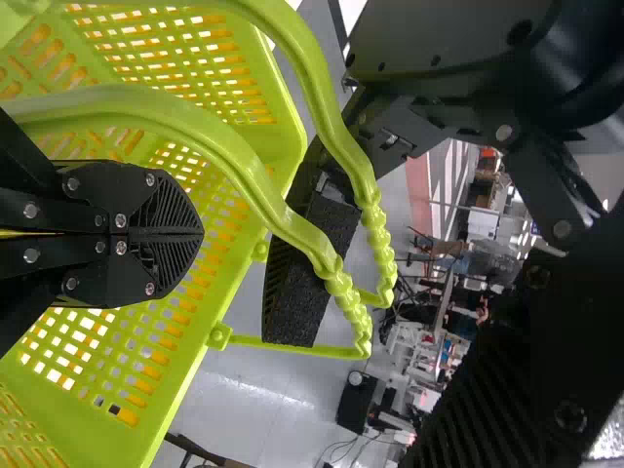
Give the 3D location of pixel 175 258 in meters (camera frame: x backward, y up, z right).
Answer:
(-0.222, -0.016, -0.081)

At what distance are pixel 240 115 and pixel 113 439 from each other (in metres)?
0.308

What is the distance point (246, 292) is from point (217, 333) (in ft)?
5.939

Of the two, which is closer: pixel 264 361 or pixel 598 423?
pixel 598 423

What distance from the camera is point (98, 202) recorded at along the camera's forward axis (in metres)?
0.162

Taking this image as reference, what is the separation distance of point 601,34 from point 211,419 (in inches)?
90.53

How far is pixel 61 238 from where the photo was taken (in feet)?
0.478

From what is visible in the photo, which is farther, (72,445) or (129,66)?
(129,66)

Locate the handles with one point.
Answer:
(233, 175)

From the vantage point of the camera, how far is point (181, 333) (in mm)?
328

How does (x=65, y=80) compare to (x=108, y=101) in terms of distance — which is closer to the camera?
(x=108, y=101)

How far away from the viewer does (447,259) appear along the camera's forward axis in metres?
5.301

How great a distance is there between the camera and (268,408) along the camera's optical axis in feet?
8.666

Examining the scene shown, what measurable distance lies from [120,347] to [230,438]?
2.274 metres

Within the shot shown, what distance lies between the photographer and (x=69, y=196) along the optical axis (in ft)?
0.492

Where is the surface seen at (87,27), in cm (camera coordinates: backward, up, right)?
(-32.4, 17.4, -19.5)

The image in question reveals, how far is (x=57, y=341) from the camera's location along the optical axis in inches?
13.52

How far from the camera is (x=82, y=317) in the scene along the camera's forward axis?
0.346 metres
